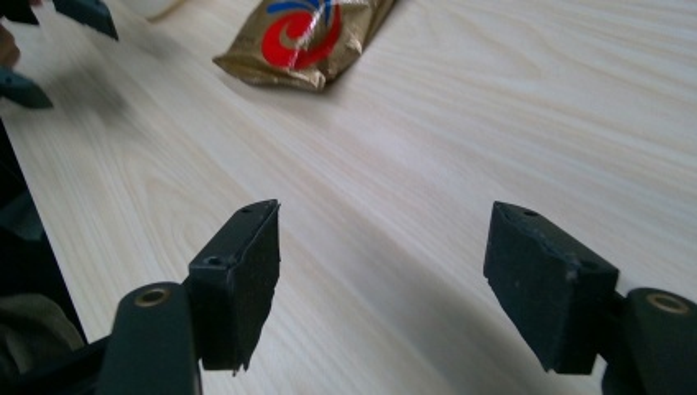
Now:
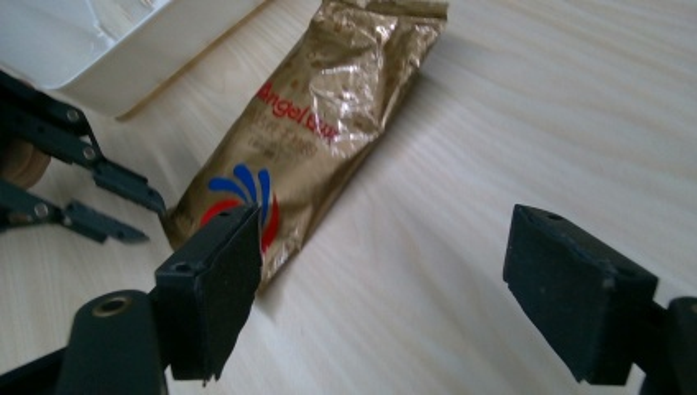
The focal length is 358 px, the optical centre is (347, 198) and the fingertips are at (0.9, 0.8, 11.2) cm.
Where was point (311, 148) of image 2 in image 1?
out of view
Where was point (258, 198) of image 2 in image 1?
[321, 3]
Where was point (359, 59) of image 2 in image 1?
out of view
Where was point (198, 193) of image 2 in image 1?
[256, 18]
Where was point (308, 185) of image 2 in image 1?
out of view
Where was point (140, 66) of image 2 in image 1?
out of view
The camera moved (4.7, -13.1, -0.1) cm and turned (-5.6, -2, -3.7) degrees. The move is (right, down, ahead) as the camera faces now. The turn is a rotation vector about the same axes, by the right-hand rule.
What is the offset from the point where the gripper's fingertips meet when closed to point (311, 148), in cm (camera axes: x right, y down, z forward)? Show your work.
Match in image 1: out of view, so can't triangulate
Depth by eye ≈ 19.5 cm
Right of the camera = (x - centre x) · depth / focal length = (311 - 347) · 19.5 / 358 = -2.0 cm
Down from the camera = (y - centre y) · depth / focal length = (148 - 198) · 19.5 / 358 = -2.7 cm
From the fingertips = (right, down, depth) - fingertips = (-2.0, -2.7, 19.5) - (0.9, 0.8, 11.2) = (-2.9, -3.5, 8.3) cm
Would closing now pinch that exact spot? no
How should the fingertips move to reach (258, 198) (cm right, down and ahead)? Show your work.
Match in image 1: (321, 3)
Lens distortion: small
With the camera's turn undone = (321, 3) rotated by (5.6, 2, 3.7) degrees = (347, -46)
Disparity in y = -46 - 198 = -244 px
Pixels from centre = -46 - 198 = -244 px
Depth = (focal length · move down - pixels from centre · move ahead) / disparity = (358 · (-13.1) - (-244) · (-0.1)) / (-244) = (-4689.8 - 24.4) / (-244) = -4714.2 / (-244) = 19.3 cm
Right of the camera = (x - centre x) · depth / focal length = (258 - 347) · 19.3 / 358 = -4.8 cm
Down from the camera = (y - centre y) · depth / focal length = (198 - 198) · 19.3 / 358 = 0.0 cm
From the fingertips = (right, down, depth) - fingertips = (-4.8, 0.0, 19.3) - (0.9, 0.8, 11.2) = (-5.7, -0.8, 8.1) cm
Would closing now pinch that exact spot? no
